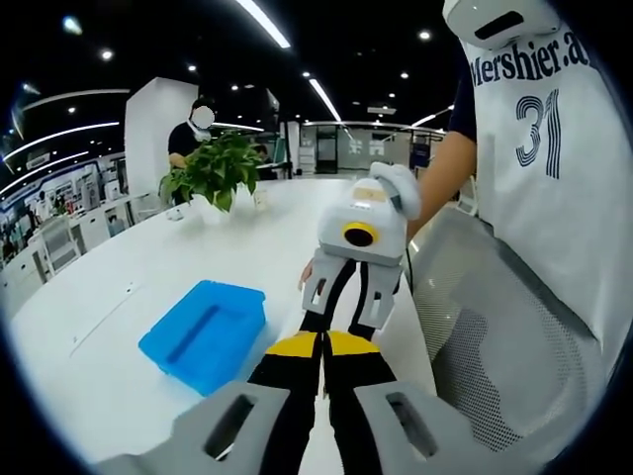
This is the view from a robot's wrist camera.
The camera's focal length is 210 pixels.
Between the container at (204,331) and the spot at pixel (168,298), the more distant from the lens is the spot at pixel (168,298).
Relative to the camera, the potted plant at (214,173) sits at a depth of 0.585 m.
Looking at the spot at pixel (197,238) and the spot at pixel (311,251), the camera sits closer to the spot at pixel (311,251).
